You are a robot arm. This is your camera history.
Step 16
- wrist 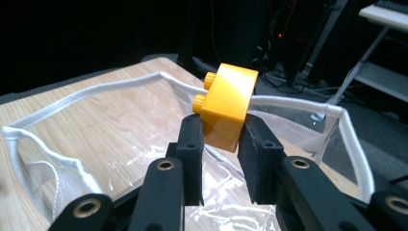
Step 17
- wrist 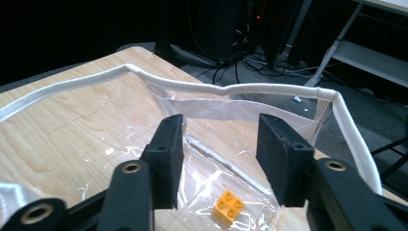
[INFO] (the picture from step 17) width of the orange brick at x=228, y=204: 31mm
